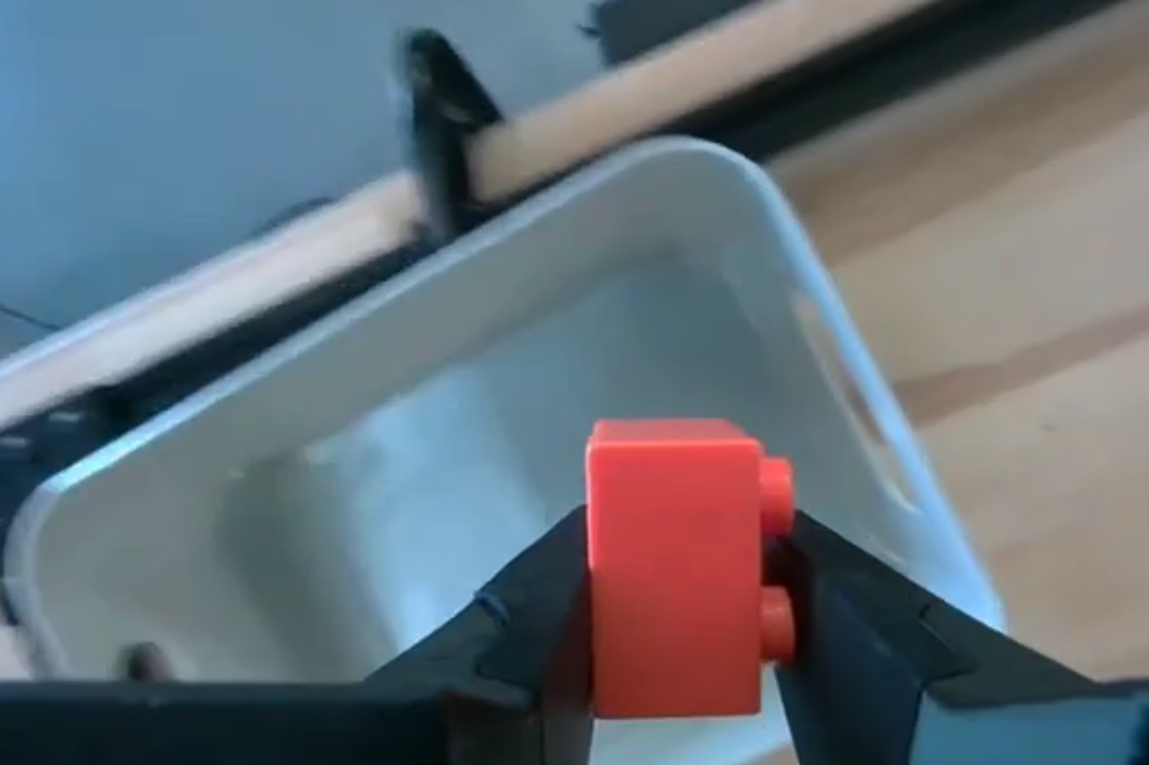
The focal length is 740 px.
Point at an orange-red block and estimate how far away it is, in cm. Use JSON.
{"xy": [673, 566], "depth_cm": 8.1}
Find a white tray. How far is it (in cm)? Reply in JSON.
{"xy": [459, 455], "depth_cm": 24.1}
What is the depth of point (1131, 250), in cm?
22.1
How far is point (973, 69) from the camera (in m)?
0.22
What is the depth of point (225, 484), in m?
0.23
